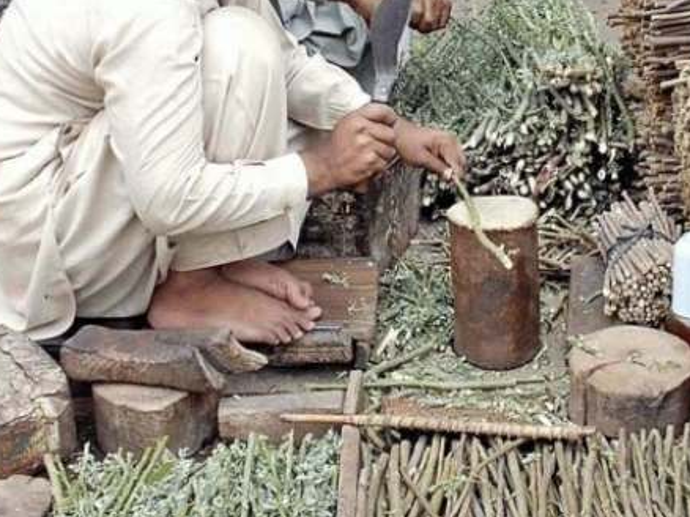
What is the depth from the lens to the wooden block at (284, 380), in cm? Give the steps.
Edges: (225, 384), (347, 374)
Real size across the view ≈ 30.5 cm
Size in the image = sqrt((347 - 225)^2 + (384 - 374)^2) = 122 px
Focal length ≈ 1370 px
Depth = focal length * real size / size in the image = 1370 * 30.5 / 122 = 342.5 cm
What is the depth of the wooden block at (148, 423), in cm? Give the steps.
Edges: (94, 418), (217, 419)
Real size across the view ≈ 28.8 cm
Size in the image = sqrt((217 - 94)^2 + (419 - 418)^2) = 123 px
Depth = focal length * real size / size in the image = 1370 * 28.8 / 123 = 320.8 cm
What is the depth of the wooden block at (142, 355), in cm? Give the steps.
Edges: (59, 359), (223, 375)
Real size across the view ≈ 38.6 cm
Size in the image = sqrt((223 - 59)^2 + (375 - 359)^2) = 165 px
Depth = focal length * real size / size in the image = 1370 * 38.6 / 165 = 320.5 cm
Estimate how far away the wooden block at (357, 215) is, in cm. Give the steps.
Edges: (305, 217), (419, 217)
Real size across the view ≈ 32.8 cm
Size in the image = 419 - 305 = 114 px
Depth = focal length * real size / size in the image = 1370 * 32.8 / 114 = 394.2 cm
